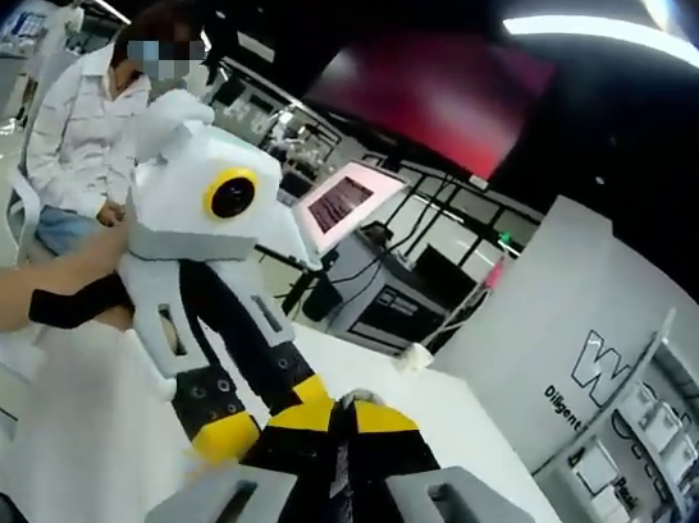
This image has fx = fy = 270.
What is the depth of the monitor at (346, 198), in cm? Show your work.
Real size ≈ 23.5 cm
Endpoints: (303, 234), (381, 169)
Size in the image = √((381 - 303)² + (234 - 169)²) = 102 px
Depth = focal length × real size / size in the image = 270 × 23.5 / 102 = 62.2 cm
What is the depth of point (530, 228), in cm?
297.9
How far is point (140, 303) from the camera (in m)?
0.093
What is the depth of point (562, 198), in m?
2.060
